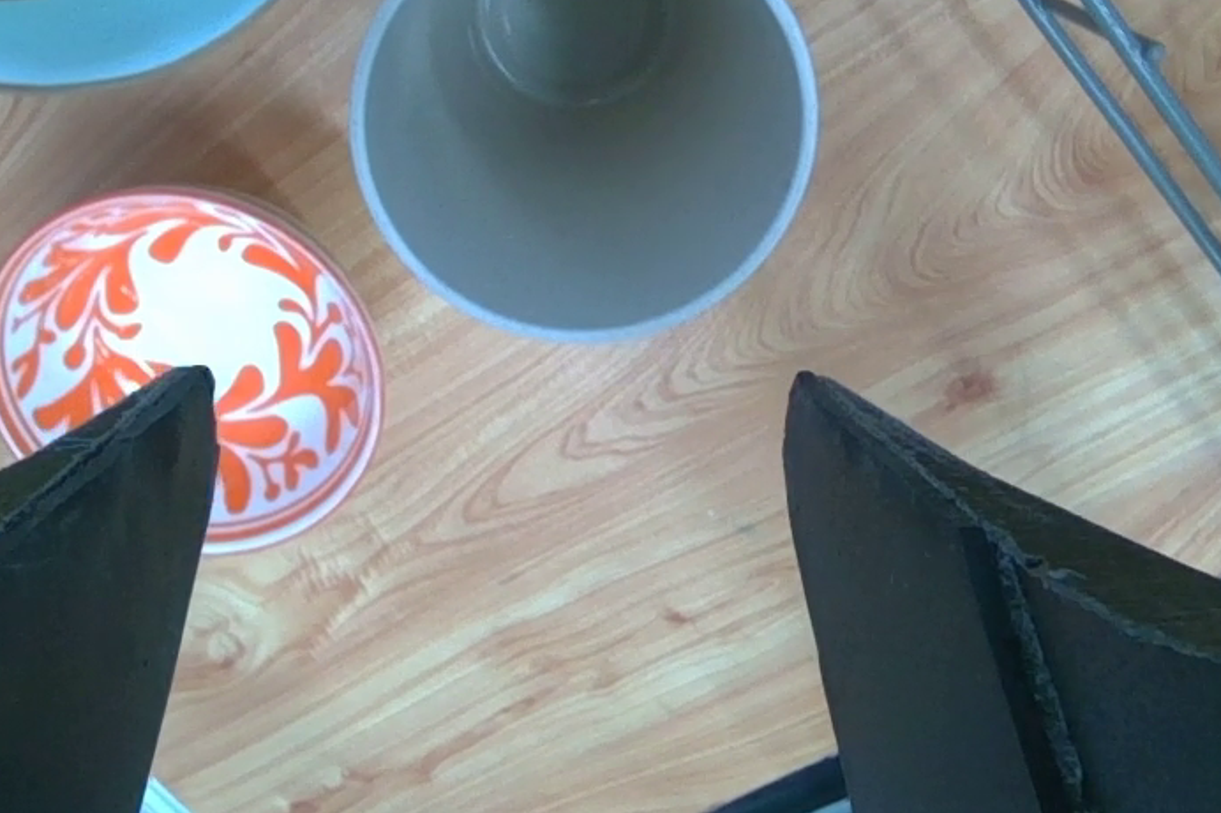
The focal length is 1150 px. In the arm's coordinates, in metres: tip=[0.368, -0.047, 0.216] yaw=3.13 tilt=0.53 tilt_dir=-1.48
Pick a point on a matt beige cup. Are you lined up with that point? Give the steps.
Matt beige cup: pixel (586, 89)
Spot straight below the gripper: (549, 85)
Offset right in the image ~ 0.012 m
Offset up in the image ~ -0.001 m
Image right, in the arm's axes = (cos(yaw), sin(yaw)) = (cos(3.13), sin(3.13)) = (-1.000, 0.012)
Image up, in the arm's axes = (-sin(yaw), cos(yaw)) = (-0.012, -1.000)
Move = offset right * image right + offset up * image up = 0.012 * (-1.000, 0.012) + (-0.001) * (-0.012, -1.000) = (-0.012, 0.001) m
New position = tip + move = (0.368, -0.047) + (-0.012, 0.001) = (0.356, -0.046) m
Length of the move = sqrt((-0.012)**2 + 0.001**2) = 0.012 m
Lined up (within 0.02 m)? 0.012 < 0.02, so yes
